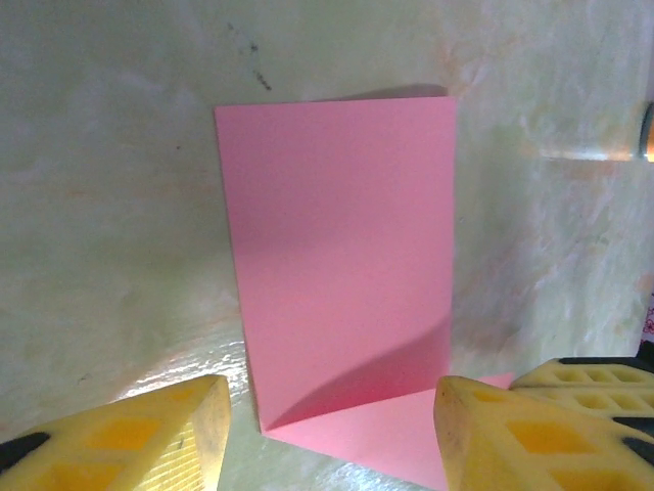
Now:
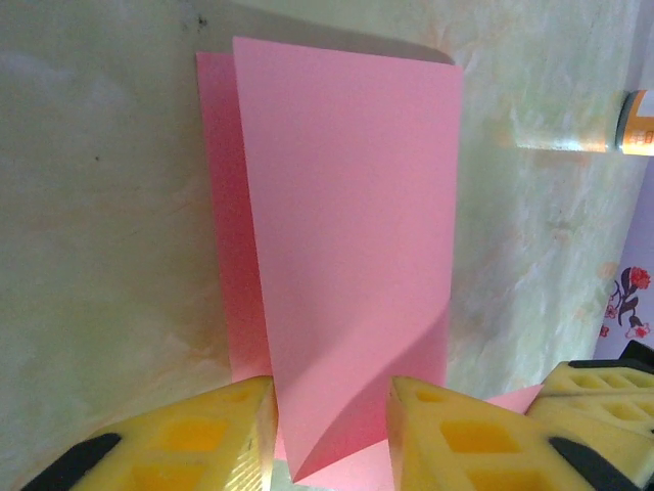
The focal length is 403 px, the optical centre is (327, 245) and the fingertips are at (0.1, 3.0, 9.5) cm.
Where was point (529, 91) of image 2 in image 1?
[539, 101]
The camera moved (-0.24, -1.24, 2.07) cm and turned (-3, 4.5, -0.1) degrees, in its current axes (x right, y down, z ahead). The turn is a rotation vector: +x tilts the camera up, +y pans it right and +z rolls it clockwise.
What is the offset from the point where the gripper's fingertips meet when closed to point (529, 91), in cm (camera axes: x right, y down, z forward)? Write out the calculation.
In image 1: (539, 101)
Lens distortion: small
Without the rotation = (539, 101) rotated by (3, -4.5, 0.1) degrees = (504, 83)
Disparity in x = 504 - 529 = -25 px
Pixels from centre = 504 - 327 = 177 px
Depth = (focal length * move right - pixels from centre * move ahead) / disparity = (403 * (-0.24) - 177 * 2.07) / (-25) = (-96.72 - 366.39) / (-25) = -463.11 / (-25) = 18.5 cm
Right of the camera = (x - centre x) * depth / focal length = (529 - 327) * 18.5 / 403 = 9.3 cm
Down from the camera = (y - centre y) * depth / focal length = (91 - 245) * 18.5 / 403 = -7.1 cm
From the fingertips = (right, down, depth) - fingertips = (9.3, -7.1, 18.5) - (0.1, 3.0, 9.5) = (9.2, -10.1, 9.0) cm
Between the fingers? no
